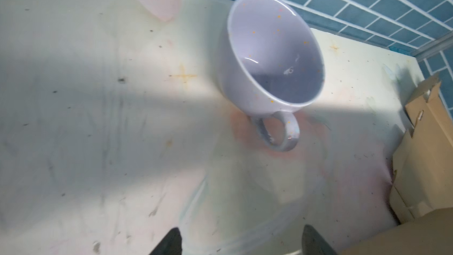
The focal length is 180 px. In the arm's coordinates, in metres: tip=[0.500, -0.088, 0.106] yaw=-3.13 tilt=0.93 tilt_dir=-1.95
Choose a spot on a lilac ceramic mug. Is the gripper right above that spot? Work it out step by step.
Lilac ceramic mug: pixel (271, 64)
Spot straight below the gripper: (193, 221)
Offset right in the picture ≈ 0.082 m
Offset up in the picture ≈ 0.177 m
Picture right, in the arm's axes = (cos(yaw), sin(yaw)) = (cos(-3.13), sin(-3.13)) = (-1.000, -0.012)
Picture up, in the arm's axes = (-sin(yaw), cos(yaw)) = (0.012, -1.000)
Move = offset right × picture right + offset up × picture up = 0.082 × (-1.000, -0.012) + 0.177 × (0.012, -1.000) = (-0.080, -0.178) m
Target = tip + move = (0.500, -0.088) + (-0.080, -0.178) = (0.420, -0.266) m
Distance to move = √((-0.080)² + (-0.178)²) = 0.195 m
Lined up (within 0.02 m)? 0.195 ≥ 0.02, so no
